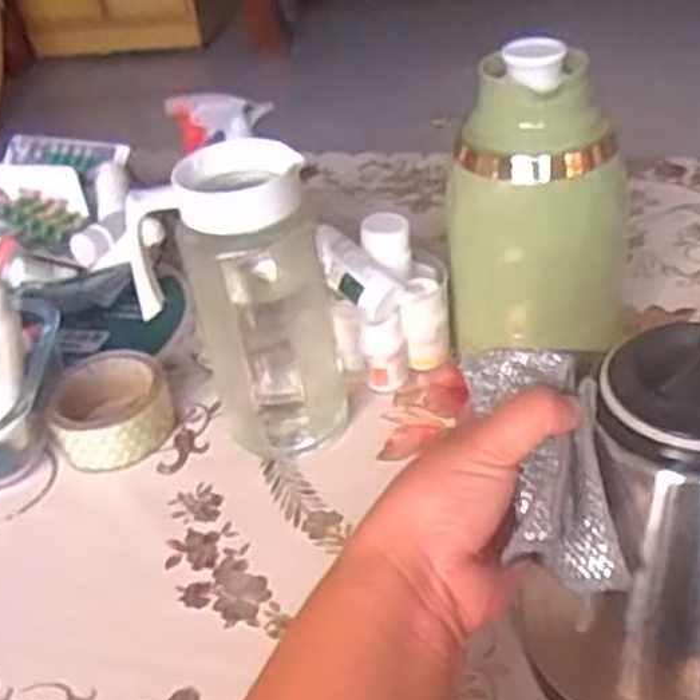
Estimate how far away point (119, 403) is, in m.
0.635
